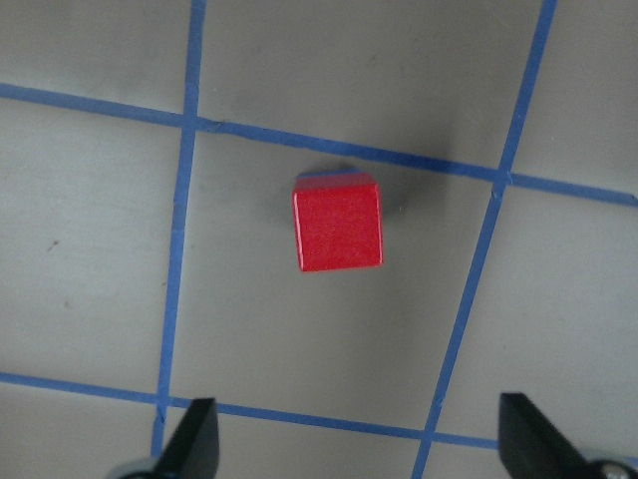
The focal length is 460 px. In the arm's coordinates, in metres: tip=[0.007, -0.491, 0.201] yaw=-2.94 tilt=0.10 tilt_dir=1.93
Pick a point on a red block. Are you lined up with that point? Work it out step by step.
Red block: at (335, 205)
Where the gripper would land: (331, 256)
Offset right in the picture ≈ 0.000 m
Offset up in the picture ≈ 0.053 m
Picture right, in the arm's axes = (cos(yaw), sin(yaw)) = (cos(-2.94), sin(-2.94)) = (-0.980, -0.200)
Picture up, in the arm's axes = (-sin(yaw), cos(yaw)) = (0.200, -0.980)
Move = offset right × picture right + offset up × picture up = 0.000 × (-0.980, -0.200) + 0.053 × (0.200, -0.980) = (0.011, -0.052) m
New position = tip + move = (0.007, -0.491) + (0.011, -0.052) = (0.018, -0.543) m
Length of the move = √(0.011² + (-0.052)²) = 0.053 m
Lined up (within 0.02 m)? 0.053 ≥ 0.02, so no
